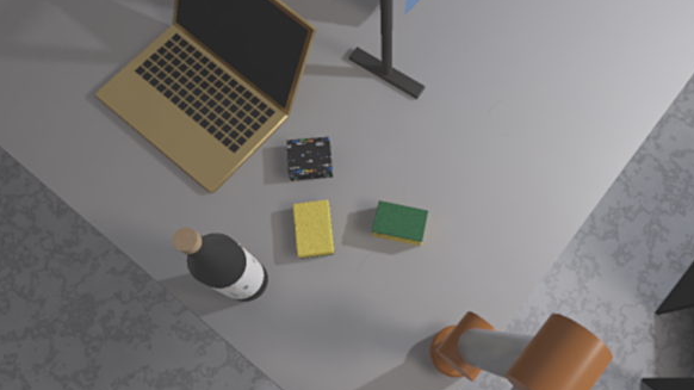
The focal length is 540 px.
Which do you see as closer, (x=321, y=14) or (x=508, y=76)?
(x=508, y=76)

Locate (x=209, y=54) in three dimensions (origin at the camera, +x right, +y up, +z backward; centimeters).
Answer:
(-26.4, 27.2, -112.0)

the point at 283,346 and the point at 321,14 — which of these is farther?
the point at 321,14

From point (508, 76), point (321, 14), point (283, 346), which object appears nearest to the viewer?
point (283, 346)

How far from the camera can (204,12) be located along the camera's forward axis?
1.08 metres

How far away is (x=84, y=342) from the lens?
1916mm

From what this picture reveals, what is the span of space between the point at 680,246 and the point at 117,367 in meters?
2.01

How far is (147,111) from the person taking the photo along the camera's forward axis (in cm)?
108.9

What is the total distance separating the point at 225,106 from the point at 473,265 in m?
0.55

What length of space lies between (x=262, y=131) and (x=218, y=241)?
0.34 metres

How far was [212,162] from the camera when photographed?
1046 millimetres

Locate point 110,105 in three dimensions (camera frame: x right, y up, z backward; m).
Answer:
(-0.439, 0.166, -1.098)

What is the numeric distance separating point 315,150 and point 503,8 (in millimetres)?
501

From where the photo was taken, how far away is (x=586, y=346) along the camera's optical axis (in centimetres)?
43.6

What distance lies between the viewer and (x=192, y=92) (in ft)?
3.59

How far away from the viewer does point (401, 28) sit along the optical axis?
112.6 centimetres

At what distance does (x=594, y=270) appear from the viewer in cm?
185.6
